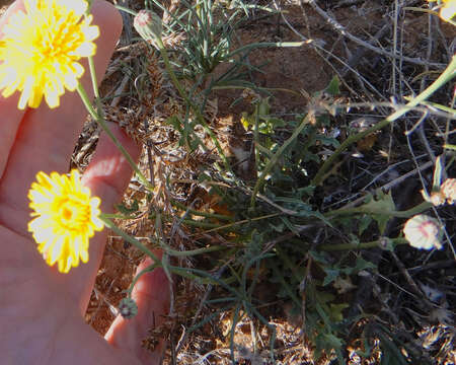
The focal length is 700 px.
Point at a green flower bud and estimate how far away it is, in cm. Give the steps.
Position in the image: (148, 25)
Opposite edges: (139, 12), (156, 39)
Span in the image = √((156 - 139)² + (39 - 12)²) = 32 px
Physical span ≈ 1.0 cm
Depth = focal length · physical span / span in the image = 700 · 1.0 / 32 = 21.9 cm
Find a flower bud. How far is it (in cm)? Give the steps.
Position in the image: (423, 232)
Opposite edges: (406, 222), (441, 243)
Span in the image = √((441 - 406)² + (243 - 222)²) = 41 px
Physical span ≈ 1.3 cm
Depth = focal length · physical span / span in the image = 700 · 1.3 / 41 = 22.2 cm
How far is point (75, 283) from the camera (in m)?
0.282
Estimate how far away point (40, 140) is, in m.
0.291
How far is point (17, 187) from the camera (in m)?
0.285
